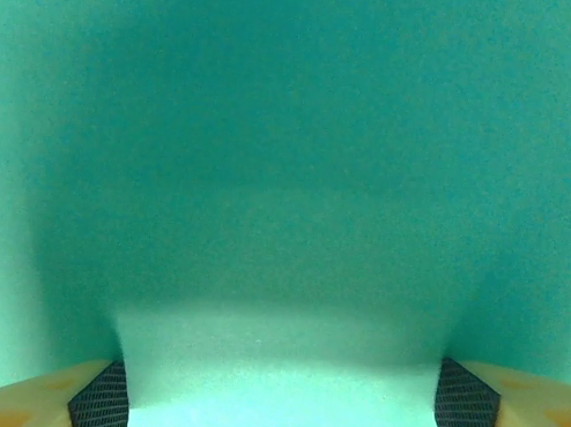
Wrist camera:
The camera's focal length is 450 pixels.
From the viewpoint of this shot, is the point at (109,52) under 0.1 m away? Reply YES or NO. YES
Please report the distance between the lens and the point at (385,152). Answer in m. 0.076 m
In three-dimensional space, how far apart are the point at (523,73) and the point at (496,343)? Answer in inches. 2.0 in
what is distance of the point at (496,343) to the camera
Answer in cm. 8.8 cm
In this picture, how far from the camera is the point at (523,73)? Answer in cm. 7.1 cm
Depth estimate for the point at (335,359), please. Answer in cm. 9.0 cm
